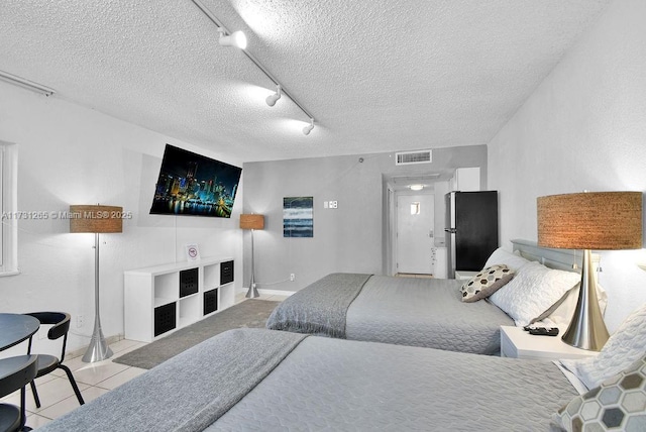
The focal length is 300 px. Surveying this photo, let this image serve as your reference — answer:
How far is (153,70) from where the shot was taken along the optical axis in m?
2.34

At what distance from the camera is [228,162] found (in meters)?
5.56

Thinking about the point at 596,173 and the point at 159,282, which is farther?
the point at 159,282

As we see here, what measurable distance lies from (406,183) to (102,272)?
5219 millimetres

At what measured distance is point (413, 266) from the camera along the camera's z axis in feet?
25.6

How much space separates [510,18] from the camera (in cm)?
177

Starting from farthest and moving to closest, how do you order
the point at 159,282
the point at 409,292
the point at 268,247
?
1. the point at 268,247
2. the point at 159,282
3. the point at 409,292

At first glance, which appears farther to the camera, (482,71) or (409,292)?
(409,292)

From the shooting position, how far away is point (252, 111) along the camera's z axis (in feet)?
10.5

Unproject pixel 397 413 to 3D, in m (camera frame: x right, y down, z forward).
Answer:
(0.26, 0.69, 1.04)

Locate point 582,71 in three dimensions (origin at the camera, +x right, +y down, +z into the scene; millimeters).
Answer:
(1653, -921, 1909)

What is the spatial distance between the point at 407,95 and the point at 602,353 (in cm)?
237

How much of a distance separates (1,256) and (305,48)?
305cm

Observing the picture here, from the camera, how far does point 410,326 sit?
2111mm

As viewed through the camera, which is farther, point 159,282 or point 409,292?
point 159,282

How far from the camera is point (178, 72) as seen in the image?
2.37 metres

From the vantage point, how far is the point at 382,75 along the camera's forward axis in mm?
2438

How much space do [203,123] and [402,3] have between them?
2.70 meters

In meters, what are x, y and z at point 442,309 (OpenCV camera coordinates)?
(0.92, 0.72, 2.30)

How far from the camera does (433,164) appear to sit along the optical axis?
15.6ft

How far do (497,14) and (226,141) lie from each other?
142 inches

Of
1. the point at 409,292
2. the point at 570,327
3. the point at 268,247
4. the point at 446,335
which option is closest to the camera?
the point at 570,327

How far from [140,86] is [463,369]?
3136 mm
